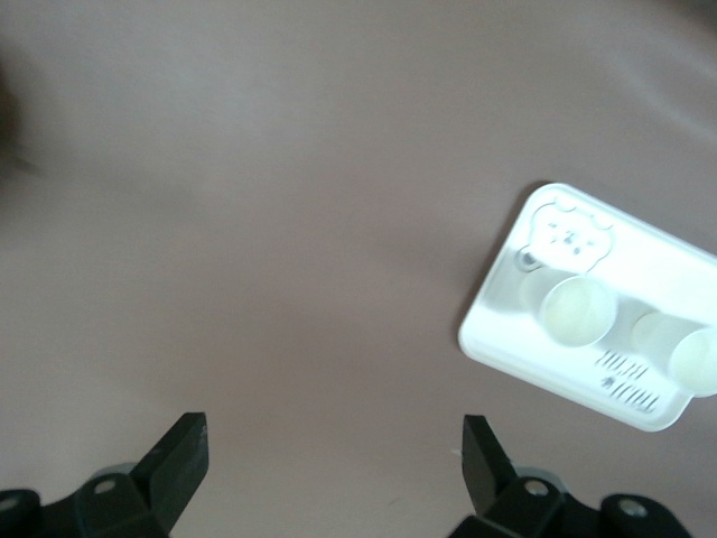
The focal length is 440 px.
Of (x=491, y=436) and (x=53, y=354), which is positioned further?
(x=53, y=354)

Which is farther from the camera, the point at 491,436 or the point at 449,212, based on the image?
the point at 449,212

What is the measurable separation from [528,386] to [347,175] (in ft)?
1.109

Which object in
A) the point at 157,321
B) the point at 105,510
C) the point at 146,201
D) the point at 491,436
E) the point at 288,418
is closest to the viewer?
the point at 105,510

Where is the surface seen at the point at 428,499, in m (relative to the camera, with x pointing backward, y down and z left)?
(-0.571, 0.298, -0.088)

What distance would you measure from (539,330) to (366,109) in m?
0.323

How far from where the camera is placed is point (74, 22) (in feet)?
1.420

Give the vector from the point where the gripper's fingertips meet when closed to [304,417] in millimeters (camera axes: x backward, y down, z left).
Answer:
(-375, 116, 62)

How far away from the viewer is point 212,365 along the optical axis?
1.709ft

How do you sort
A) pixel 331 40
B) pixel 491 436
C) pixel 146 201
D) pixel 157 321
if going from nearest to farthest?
pixel 491 436, pixel 331 40, pixel 146 201, pixel 157 321

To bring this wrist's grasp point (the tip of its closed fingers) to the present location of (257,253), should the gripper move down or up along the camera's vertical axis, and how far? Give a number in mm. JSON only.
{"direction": "up", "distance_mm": 85}

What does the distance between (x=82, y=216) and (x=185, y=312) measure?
0.152 m

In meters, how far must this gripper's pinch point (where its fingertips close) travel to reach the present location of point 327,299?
0.344

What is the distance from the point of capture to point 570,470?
0.567 meters

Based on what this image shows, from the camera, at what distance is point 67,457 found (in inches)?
21.48

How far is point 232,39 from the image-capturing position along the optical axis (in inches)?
17.30

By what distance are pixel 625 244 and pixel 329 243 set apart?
1.112ft

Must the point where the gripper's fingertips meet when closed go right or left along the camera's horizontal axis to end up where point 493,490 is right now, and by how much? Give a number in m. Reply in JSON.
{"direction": "right", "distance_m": 0.045}

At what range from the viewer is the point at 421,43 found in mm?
444

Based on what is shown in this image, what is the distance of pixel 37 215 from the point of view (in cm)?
47.6

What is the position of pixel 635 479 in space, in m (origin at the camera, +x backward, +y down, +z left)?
(-0.572, 0.273, -0.364)

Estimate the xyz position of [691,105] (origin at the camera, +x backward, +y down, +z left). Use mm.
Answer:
(-465, -181, -356)

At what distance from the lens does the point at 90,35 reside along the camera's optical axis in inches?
17.16

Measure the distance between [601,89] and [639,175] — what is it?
105 millimetres

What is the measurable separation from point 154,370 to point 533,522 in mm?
520

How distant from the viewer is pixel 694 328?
0.459 metres
